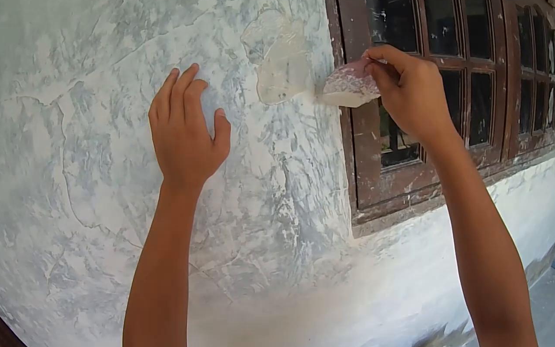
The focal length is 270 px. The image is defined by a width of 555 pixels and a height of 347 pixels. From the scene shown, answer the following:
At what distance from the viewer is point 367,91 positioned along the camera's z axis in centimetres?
34.1

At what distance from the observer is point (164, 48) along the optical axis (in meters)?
0.297

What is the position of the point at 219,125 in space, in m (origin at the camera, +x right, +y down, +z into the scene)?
(-0.073, -0.061, 0.326)

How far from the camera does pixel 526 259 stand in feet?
2.818

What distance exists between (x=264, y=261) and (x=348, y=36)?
0.405 meters

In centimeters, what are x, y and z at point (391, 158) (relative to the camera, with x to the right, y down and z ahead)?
(22.3, -3.4, 49.4)

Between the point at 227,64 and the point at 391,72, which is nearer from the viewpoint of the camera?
the point at 391,72

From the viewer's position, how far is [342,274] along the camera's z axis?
499 mm

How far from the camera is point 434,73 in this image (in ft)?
0.776

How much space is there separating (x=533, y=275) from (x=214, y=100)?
210.9 centimetres

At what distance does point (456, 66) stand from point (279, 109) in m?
0.405

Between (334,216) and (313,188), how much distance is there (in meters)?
0.070

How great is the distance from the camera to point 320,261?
1.555 feet

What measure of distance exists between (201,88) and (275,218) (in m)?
0.231

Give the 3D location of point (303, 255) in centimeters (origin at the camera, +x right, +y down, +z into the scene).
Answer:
(4.6, 14.5, 45.9)

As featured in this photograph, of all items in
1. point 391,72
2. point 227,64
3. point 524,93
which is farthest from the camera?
point 524,93

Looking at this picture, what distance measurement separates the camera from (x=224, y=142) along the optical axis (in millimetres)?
328

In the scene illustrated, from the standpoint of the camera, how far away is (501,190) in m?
0.569

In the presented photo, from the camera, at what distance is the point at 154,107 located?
0.984 ft

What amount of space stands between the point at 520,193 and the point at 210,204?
92.2cm

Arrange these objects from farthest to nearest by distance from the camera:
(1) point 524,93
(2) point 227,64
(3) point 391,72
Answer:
(1) point 524,93 > (2) point 227,64 > (3) point 391,72

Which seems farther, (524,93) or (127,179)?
(524,93)
